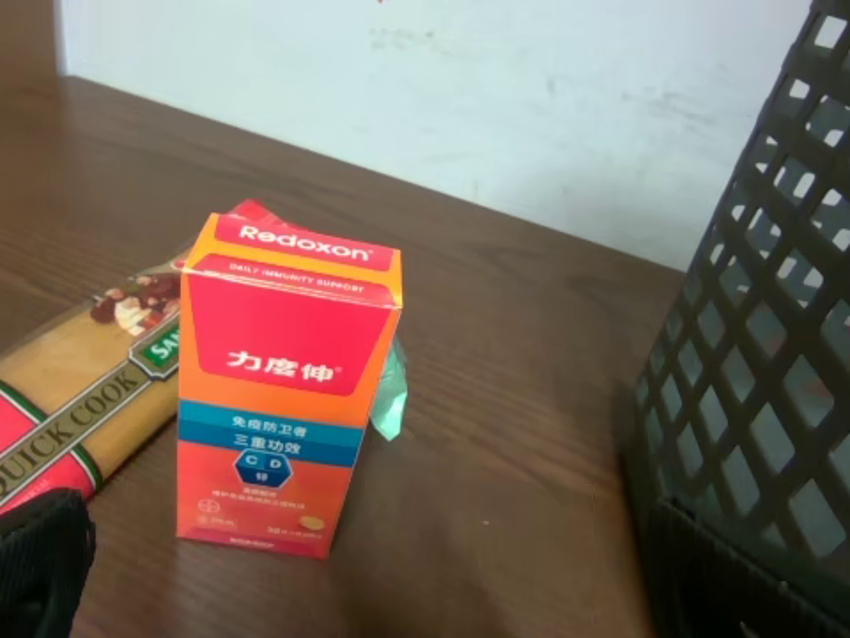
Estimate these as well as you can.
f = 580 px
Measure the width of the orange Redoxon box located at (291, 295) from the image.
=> Maybe 6.5 cm.
